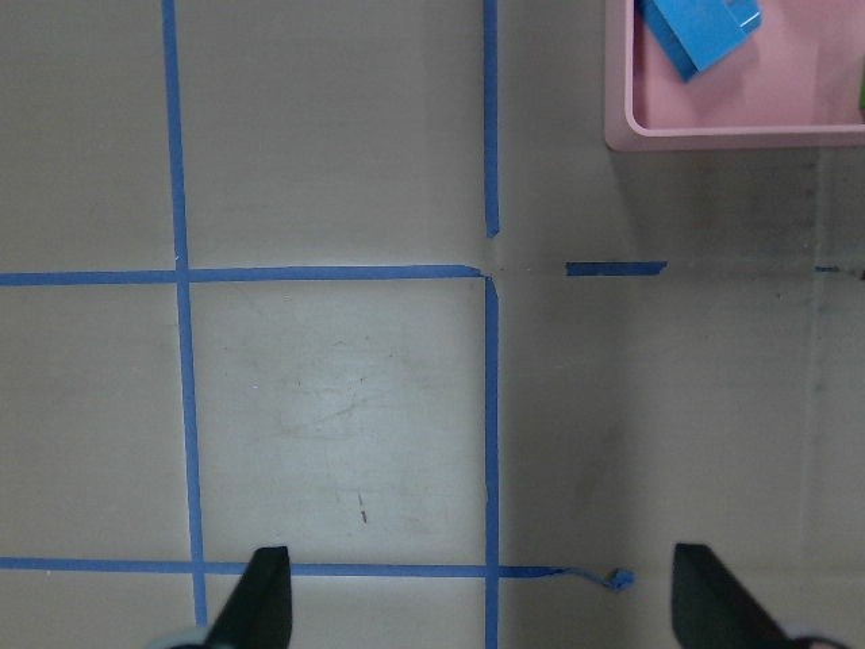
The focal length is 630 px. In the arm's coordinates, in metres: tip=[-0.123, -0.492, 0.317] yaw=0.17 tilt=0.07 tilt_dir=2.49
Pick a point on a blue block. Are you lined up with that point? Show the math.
Blue block: pixel (700, 30)
Where the gripper would land: (476, 375)
Offset right in the image ≈ 0.154 m
Offset up in the image ≈ 0.233 m
Image right, in the arm's axes = (cos(yaw), sin(yaw)) = (cos(0.17), sin(0.17)) = (0.986, 0.169)
Image up, in the arm's axes = (-sin(yaw), cos(yaw)) = (-0.169, 0.986)
Move = offset right × image right + offset up × image up = 0.154 × (0.986, 0.169) + 0.233 × (-0.169, 0.986) = (0.112, 0.256) m
Target = tip + move = (-0.123, -0.492) + (0.112, 0.256) = (-0.011, -0.236) m
Length of the move = √(0.112² + 0.256²) = 0.279 m
Lined up (within 0.02 m)? 0.279 ≥ 0.02, so no
